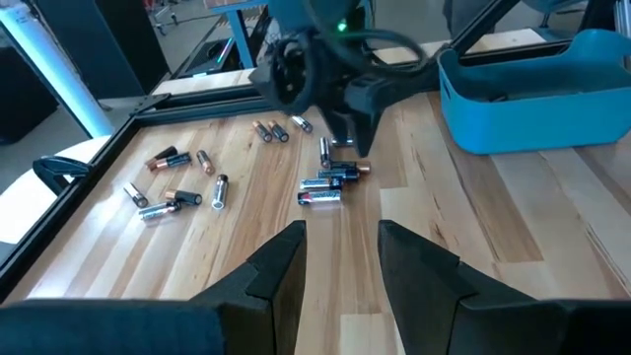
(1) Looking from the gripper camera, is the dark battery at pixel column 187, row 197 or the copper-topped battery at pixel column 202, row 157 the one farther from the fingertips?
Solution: The copper-topped battery
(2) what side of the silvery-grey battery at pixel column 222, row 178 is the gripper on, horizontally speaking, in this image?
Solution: Right
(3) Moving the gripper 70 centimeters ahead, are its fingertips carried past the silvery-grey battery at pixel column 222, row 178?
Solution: Yes
